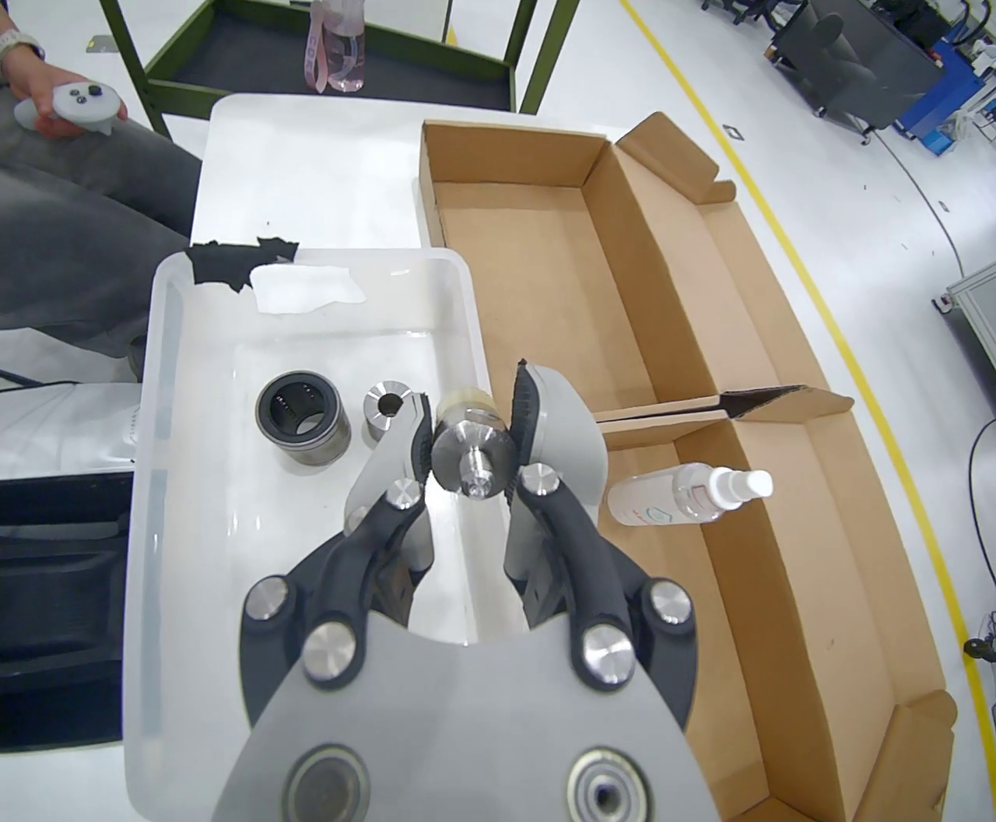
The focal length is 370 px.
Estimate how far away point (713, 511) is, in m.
0.230
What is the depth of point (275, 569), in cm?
26.1
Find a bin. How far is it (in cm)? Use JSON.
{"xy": [145, 546], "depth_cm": 17.2}
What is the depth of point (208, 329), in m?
0.292
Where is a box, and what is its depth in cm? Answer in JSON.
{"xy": [778, 624], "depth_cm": 27.2}
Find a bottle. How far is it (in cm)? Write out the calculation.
Location: (684, 493)
Edges: (688, 463), (691, 523)
Size in pixels = √((691 − 688)² + (523 − 463)²) = 60 px
Actual size ≈ 4.0 cm
Distance from the camera = focal length × actual size / size in pixels = 370 × 4.0 / 60 = 24.7 cm
